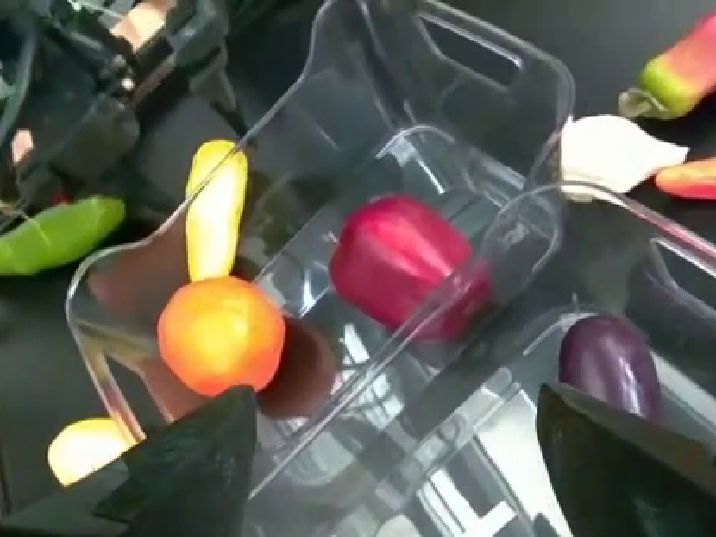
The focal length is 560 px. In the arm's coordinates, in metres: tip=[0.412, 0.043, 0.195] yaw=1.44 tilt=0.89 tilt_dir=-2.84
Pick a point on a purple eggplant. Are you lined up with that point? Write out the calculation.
Purple eggplant: at (606, 360)
Going straight down, the gripper lands at: (566, 505)
Offset right in the image ~ 0.031 m
Offset up in the image ~ 0.058 m
Image right, in the arm's axes = (cos(yaw), sin(yaw)) = (cos(1.44), sin(1.44)) = (0.130, 0.991)
Image up, in the arm's axes = (-sin(yaw), cos(yaw)) = (-0.991, 0.130)
Move = offset right * image right + offset up * image up = 0.031 * (0.130, 0.991) + 0.058 * (-0.991, 0.130) = (-0.053, 0.038) m
Goal = tip + move = (0.412, 0.043) + (-0.053, 0.038) = (0.359, 0.081) m
Length of the move = sqrt((-0.053)**2 + 0.038**2) = 0.065 m
Lined up (within 0.02 m)? 0.065 >= 0.02, so no
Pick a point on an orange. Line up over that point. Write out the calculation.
Orange: at (223, 325)
Going straight down, the gripper lands at: (566, 505)
Offset right in the image ~ -0.163 m
Offset up in the image ~ 0.099 m
Image right, in the arm's axes = (cos(yaw), sin(yaw)) = (cos(1.44), sin(1.44)) = (0.130, 0.991)
Image up, in the arm's axes = (-sin(yaw), cos(yaw)) = (-0.991, 0.130)
Move = offset right * image right + offset up * image up = -0.163 * (0.130, 0.991) + 0.099 * (-0.991, 0.130) = (-0.119, -0.149) m
Goal = tip + move = (0.412, 0.043) + (-0.119, -0.149) = (0.293, -0.106) m
Length of the move = sqrt((-0.119)**2 + (-0.149)**2) = 0.191 m
Already lined up (within 0.02 m)? 0.191 >= 0.02, so no
